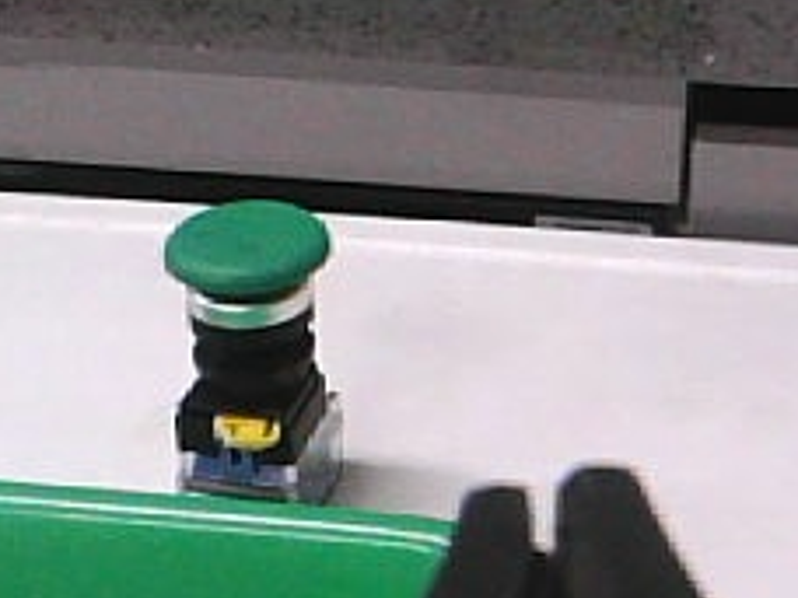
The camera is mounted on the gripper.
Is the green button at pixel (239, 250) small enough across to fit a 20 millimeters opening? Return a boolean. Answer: false
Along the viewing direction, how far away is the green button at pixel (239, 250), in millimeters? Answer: 391 millimeters
